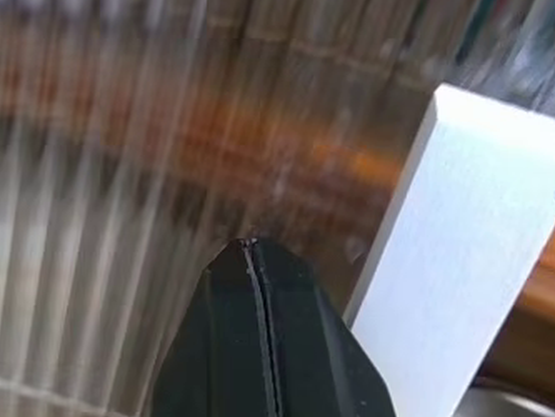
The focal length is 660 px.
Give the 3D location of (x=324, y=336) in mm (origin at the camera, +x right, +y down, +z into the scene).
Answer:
(6, 16, 85)

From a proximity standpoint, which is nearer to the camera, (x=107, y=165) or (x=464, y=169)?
(x=464, y=169)

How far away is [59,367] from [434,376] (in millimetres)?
83

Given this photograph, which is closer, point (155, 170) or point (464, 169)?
point (464, 169)

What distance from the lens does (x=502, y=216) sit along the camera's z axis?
0.088 m

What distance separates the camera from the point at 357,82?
4.04 inches

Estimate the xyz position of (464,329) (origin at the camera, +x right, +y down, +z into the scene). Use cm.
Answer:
(2.5, 1.6, 9.1)

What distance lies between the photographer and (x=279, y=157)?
109mm

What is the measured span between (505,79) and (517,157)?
0.71 inches

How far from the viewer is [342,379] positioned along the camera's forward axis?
0.077 metres

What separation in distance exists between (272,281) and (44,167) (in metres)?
0.053

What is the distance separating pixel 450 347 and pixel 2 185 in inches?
3.44

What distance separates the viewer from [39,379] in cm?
14.0

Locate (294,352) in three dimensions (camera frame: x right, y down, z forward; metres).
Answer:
(0.002, 0.018, 0.081)

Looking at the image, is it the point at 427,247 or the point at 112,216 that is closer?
the point at 427,247

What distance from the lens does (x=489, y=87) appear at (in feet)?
0.327

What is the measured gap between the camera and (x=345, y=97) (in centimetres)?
10.4

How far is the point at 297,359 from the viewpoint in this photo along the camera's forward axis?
0.261 feet

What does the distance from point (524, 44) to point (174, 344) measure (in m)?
0.064

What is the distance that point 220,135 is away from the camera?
0.111 m
